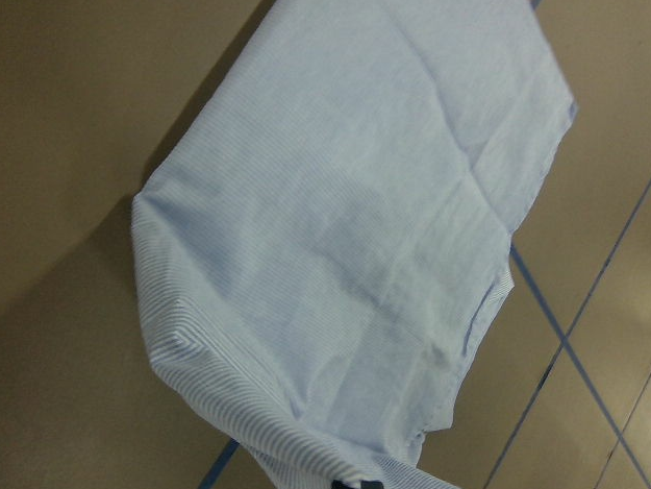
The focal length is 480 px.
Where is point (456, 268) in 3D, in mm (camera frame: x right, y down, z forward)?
(121, 22, 449)

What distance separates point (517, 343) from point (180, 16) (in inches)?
19.42

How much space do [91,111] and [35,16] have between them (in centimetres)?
5.0

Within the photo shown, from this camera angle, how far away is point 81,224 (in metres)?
0.268

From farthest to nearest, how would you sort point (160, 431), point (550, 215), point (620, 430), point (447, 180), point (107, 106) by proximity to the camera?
point (620, 430) > point (550, 215) > point (447, 180) > point (160, 431) > point (107, 106)

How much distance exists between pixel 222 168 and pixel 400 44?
6.85 inches

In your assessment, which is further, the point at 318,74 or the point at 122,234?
the point at 318,74

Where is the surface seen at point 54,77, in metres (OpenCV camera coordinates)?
(-0.141, -0.087, 0.252)

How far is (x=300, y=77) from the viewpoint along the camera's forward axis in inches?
12.59

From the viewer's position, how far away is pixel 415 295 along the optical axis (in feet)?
1.359

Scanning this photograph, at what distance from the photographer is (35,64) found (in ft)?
0.807

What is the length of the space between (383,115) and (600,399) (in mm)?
627

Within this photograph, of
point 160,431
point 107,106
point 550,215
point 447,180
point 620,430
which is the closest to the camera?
point 107,106

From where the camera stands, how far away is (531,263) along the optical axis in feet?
1.840

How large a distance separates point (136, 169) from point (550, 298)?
20.28 inches

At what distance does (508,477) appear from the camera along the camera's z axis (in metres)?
0.607

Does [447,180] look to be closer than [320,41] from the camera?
No

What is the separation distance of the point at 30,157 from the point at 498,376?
0.509m

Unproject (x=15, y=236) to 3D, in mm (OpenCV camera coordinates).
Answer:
(-163, -4, 253)

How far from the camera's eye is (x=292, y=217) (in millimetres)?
326

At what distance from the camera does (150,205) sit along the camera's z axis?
0.279 meters

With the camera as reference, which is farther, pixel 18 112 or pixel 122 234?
pixel 122 234

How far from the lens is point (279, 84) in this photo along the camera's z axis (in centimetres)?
31.3
